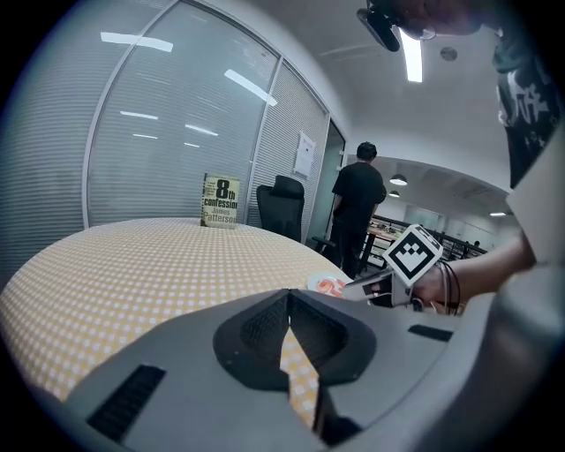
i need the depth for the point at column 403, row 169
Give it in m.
2.380
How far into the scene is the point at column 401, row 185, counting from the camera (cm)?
258.5
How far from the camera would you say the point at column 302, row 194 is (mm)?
1204
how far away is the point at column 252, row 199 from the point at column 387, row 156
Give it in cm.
253.9
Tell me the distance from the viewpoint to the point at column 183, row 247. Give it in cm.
36.1
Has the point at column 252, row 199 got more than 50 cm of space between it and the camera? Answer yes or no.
Yes
